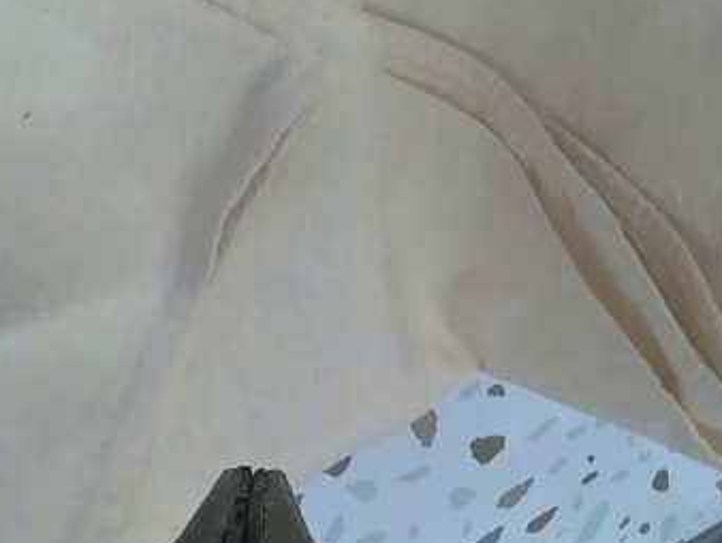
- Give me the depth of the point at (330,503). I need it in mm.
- Roughly 319 mm.
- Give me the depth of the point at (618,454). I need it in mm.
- Roughly 409 mm.
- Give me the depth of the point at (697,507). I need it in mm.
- Roughly 471 mm.
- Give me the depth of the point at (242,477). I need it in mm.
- Roughly 134 mm.
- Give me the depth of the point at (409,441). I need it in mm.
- Roughly 328 mm.
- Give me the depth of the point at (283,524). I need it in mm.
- Roughly 110 mm.
